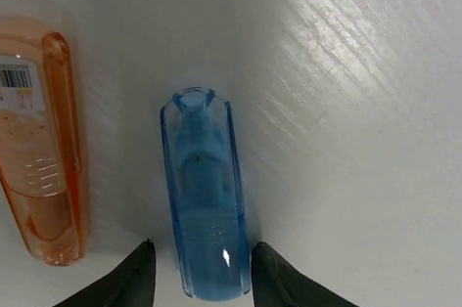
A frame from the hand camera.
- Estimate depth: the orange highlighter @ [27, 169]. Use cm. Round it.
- It's roughly 11 cm from the lens.
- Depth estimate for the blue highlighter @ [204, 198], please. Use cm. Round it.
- 12 cm, roughly.
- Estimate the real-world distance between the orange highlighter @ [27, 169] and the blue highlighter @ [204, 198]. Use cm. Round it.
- It comes to 5 cm.
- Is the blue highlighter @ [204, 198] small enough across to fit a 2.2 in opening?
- yes
